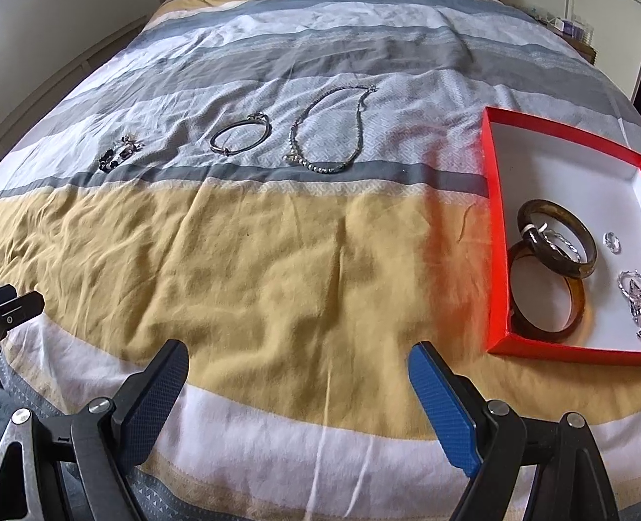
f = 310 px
Less than 500mm from the camera: is that where pixel <75, 254> is?
Answer:
Yes
Where along the depth axis is pixel <272, 265>, counting from the camera? (Unit: mm)
Answer:
211mm
Distance of pixel <272, 265> relative to pixel <131, 170>? (Unit: mm)
Answer:
230mm
How far is pixel <403, 483> from where the picture was taken? (Unit: mm)
Answer:
121mm
